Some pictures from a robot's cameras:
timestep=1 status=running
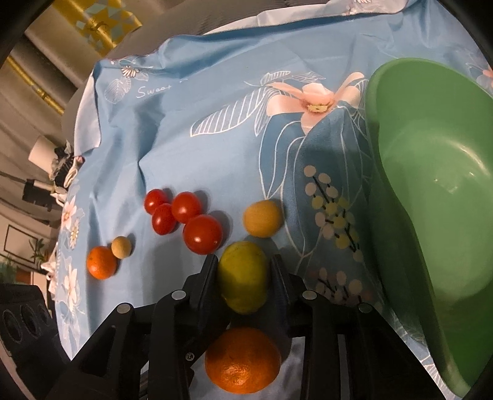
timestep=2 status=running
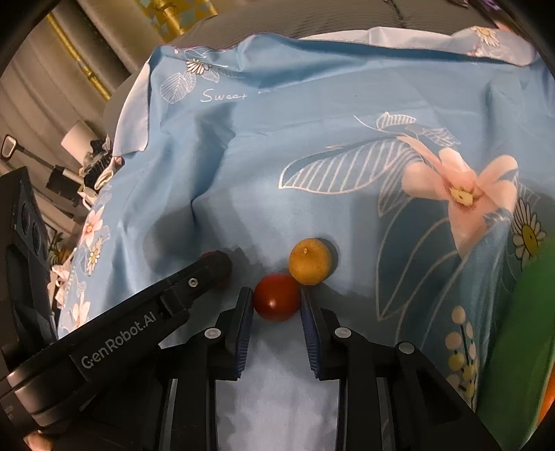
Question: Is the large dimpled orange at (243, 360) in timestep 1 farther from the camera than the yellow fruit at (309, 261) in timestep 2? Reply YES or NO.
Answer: NO.

